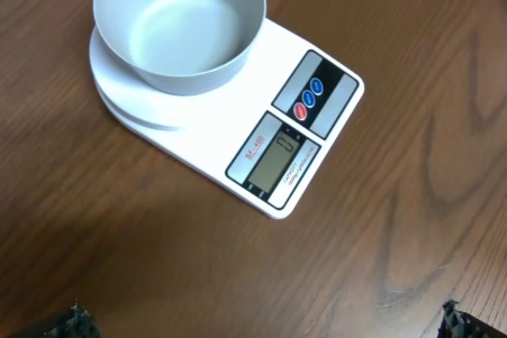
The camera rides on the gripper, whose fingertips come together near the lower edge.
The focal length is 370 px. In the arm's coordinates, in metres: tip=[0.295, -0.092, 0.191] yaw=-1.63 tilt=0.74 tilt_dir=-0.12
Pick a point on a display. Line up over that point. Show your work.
Display: at (283, 147)
Spot straight below the gripper: (255, 315)
Error right in the picture ≈ 0.021 m
Error up in the picture ≈ 0.135 m
Picture right, in the arm's axes = (cos(yaw), sin(yaw)) = (cos(-1.63), sin(-1.63)) = (-0.059, -0.998)
Picture up, in the arm's axes = (-sin(yaw), cos(yaw)) = (0.998, -0.059)
Move = error right × picture right + error up × picture up = 0.021 × (-0.059, -0.998) + 0.135 × (0.998, -0.059) = (0.133, -0.029) m
Target = tip + move = (0.295, -0.092) + (0.133, -0.029) = (0.428, -0.121) m
Distance to move = √(0.133² + (-0.029)²) = 0.136 m
Already lined up (within 0.02 m)? 0.136 ≥ 0.02, so no
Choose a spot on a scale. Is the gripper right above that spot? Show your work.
Scale: at (251, 133)
Spot straight below the gripper: (255, 315)
Error right in the picture ≈ -0.007 m
Error up in the picture ≈ 0.145 m
Picture right, in the arm's axes = (cos(yaw), sin(yaw)) = (cos(-1.63), sin(-1.63)) = (-0.059, -0.998)
Picture up, in the arm's axes = (-sin(yaw), cos(yaw)) = (0.998, -0.059)
Move = error right × picture right + error up × picture up = -0.007 × (-0.059, -0.998) + 0.145 × (0.998, -0.059) = (0.145, -0.002) m
Target = tip + move = (0.295, -0.092) + (0.145, -0.002) = (0.440, -0.094) m
Distance to move = √(0.145² + (-0.002)²) = 0.145 m
Lined up (within 0.02 m)? 0.145 ≥ 0.02, so no
